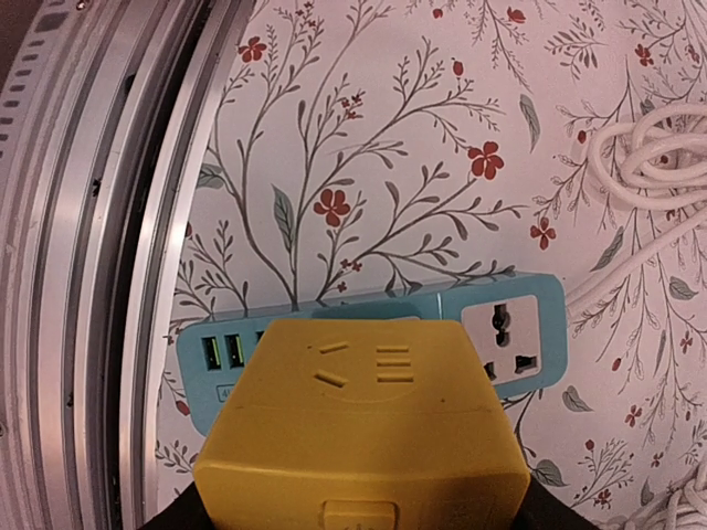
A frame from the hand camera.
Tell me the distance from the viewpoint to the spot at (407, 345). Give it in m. From the lens, the spot at (407, 345) is about 0.092 metres away.
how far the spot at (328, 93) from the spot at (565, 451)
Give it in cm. The direct distance between the spot at (328, 93) and the spot at (565, 451) works out to 22.8 centimetres.
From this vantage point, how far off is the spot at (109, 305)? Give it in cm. The camera is separated from the spot at (109, 305) by 17.0 centimetres.
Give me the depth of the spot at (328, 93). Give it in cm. From the lens, the spot at (328, 93) is about 16.7 centimetres away.
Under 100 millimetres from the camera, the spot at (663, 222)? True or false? false
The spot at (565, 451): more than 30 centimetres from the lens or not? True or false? false
